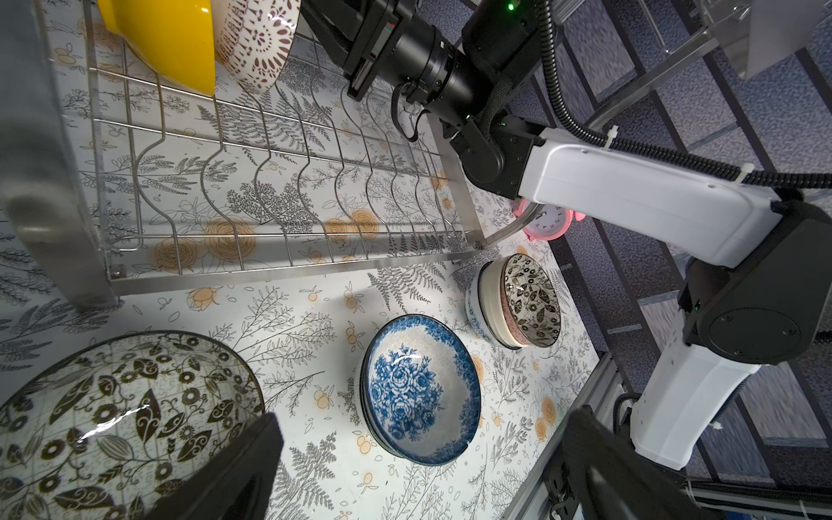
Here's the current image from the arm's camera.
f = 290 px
<question>Where does the glazed leaf-patterned bowl @ column 113, row 428 sit laterally compared with the fingertips (metres)? Round it. Reply in plain English.</question>
<answer>Roughly 0.19 m left for the glazed leaf-patterned bowl @ column 113, row 428.</answer>
<question>Does the TCP fall short of the glazed leaf-patterned bowl @ column 113, row 428 after 0.08 m along its heading? Yes or no?</question>
<answer>No.</answer>
